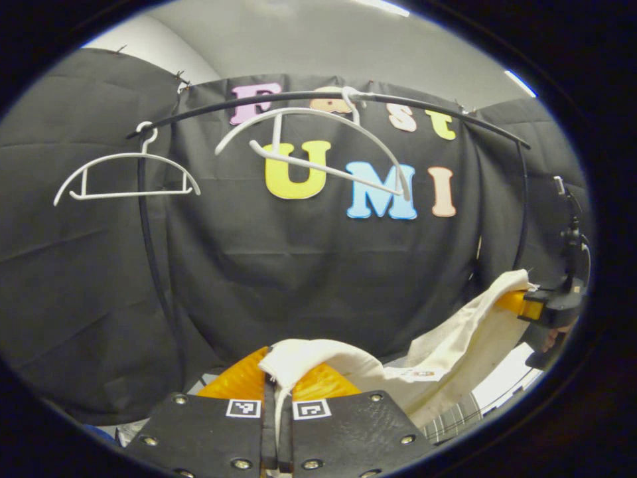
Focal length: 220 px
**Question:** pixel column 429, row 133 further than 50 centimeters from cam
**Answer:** yes

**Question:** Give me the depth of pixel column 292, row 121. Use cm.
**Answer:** 91.1 centimeters

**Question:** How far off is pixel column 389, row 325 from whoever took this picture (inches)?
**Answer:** 42.9 inches

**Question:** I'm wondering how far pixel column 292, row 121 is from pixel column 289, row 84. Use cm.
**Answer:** 32.6 centimeters

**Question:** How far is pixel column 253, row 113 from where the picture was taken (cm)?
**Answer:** 88.6 centimeters

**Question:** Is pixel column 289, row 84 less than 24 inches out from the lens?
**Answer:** no

